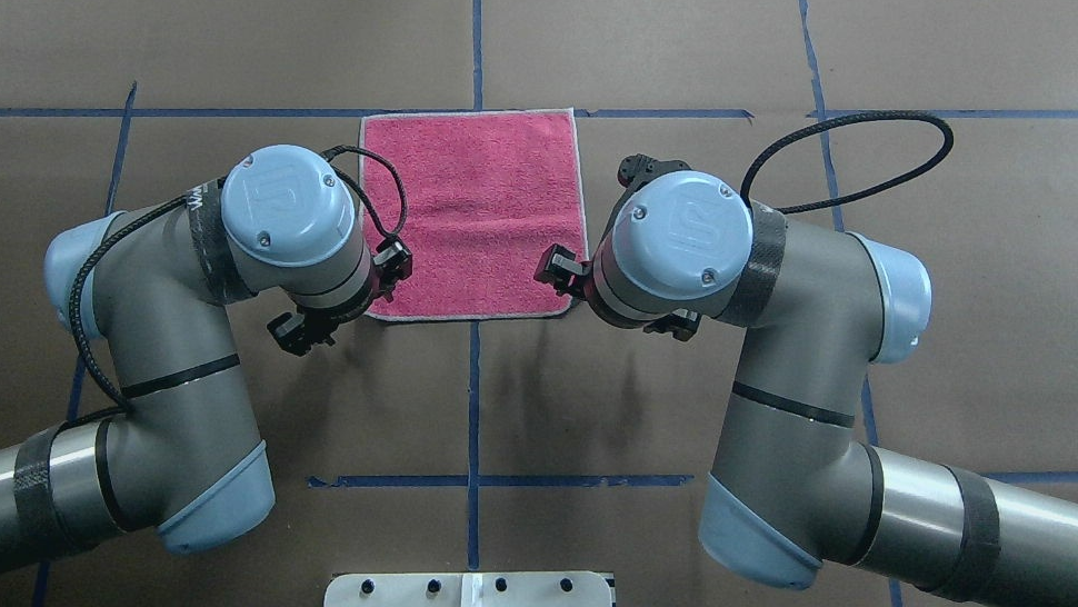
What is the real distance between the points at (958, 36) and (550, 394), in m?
0.657
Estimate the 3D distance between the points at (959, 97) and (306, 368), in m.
0.800
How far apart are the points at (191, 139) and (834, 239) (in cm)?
69.4
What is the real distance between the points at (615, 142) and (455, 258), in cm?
22.9
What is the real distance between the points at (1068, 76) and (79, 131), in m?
1.158
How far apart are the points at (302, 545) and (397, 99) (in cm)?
47.9
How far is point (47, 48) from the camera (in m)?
0.929
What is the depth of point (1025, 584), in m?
0.449
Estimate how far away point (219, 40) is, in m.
0.932
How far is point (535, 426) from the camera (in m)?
0.775
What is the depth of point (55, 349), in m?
0.791
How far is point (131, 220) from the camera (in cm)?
49.8
